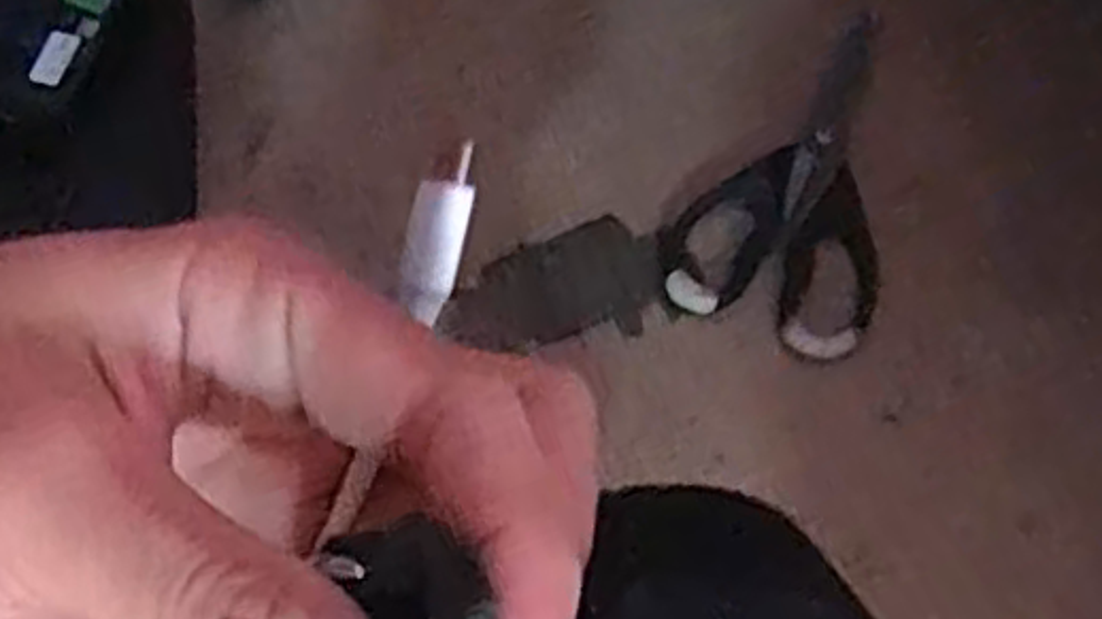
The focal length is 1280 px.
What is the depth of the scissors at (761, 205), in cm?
64.9
